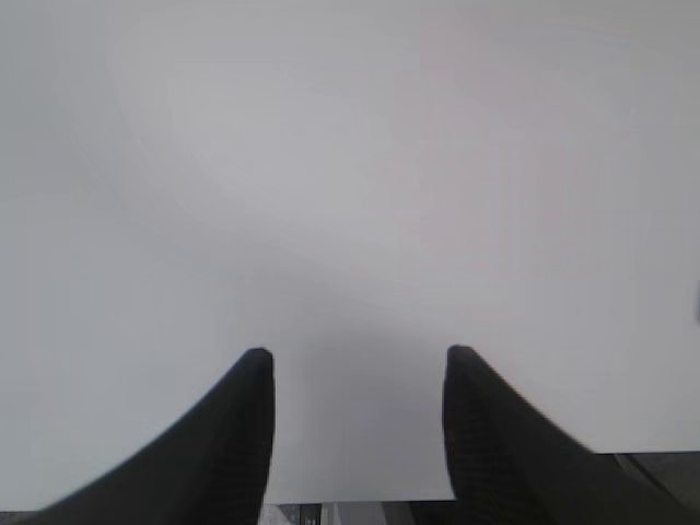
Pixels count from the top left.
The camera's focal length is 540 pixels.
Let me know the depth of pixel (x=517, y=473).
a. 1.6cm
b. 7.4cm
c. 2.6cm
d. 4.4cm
b
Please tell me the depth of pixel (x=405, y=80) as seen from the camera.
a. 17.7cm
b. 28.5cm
b
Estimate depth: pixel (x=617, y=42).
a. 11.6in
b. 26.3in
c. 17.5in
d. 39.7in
a
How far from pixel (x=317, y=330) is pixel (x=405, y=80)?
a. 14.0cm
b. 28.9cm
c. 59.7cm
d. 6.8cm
a
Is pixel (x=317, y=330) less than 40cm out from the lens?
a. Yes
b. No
a
